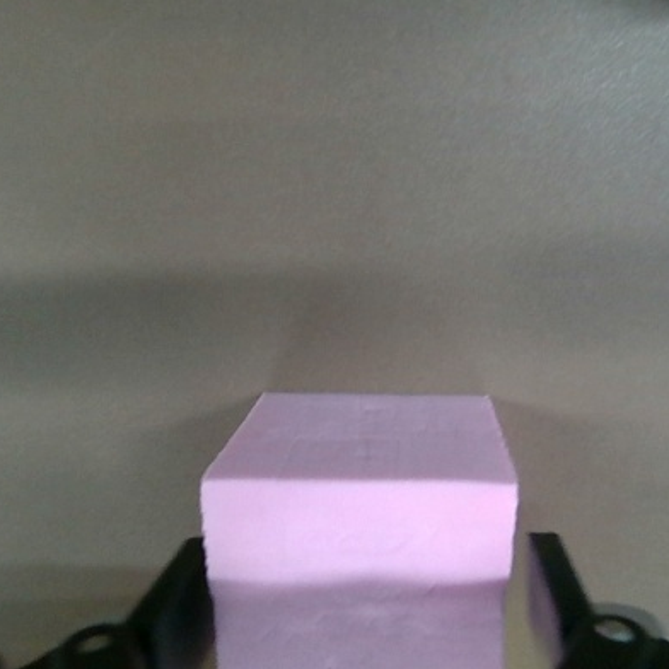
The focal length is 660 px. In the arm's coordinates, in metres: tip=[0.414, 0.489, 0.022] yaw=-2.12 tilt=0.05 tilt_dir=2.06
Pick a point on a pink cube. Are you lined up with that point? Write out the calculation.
Pink cube: pixel (362, 562)
Going straight down, the gripper lands at: (373, 557)
Offset right in the image ≈ 0.002 m
Offset up in the image ≈ 0.022 m
Image right, in the arm's axes = (cos(yaw), sin(yaw)) = (cos(-2.12), sin(-2.12)) = (-0.522, -0.853)
Image up, in the arm's axes = (-sin(yaw), cos(yaw)) = (0.853, -0.522)
Move = offset right × image right + offset up × image up = 0.002 × (-0.522, -0.853) + 0.022 × (0.853, -0.522) = (0.018, -0.013) m
New position = tip + move = (0.414, 0.489) + (0.018, -0.013) = (0.432, 0.476) m
Distance to move = √(0.018² + (-0.013)²) = 0.022 m
Lined up (within 0.02 m)? 0.022 ≥ 0.02, so no
